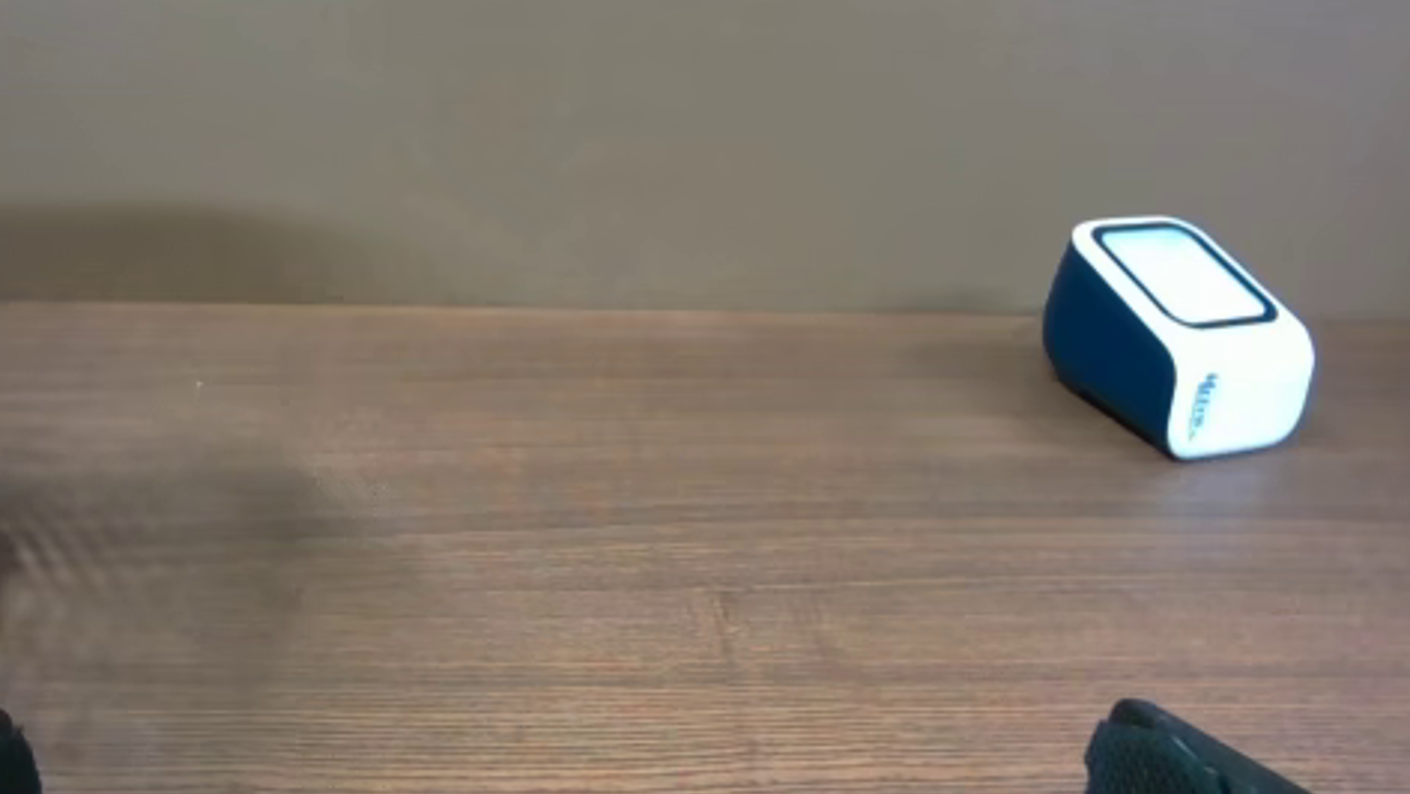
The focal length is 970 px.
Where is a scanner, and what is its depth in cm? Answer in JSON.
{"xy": [1175, 338], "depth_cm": 47.1}
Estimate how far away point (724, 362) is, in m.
0.562
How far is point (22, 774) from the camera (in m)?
0.087
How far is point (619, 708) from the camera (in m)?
0.329
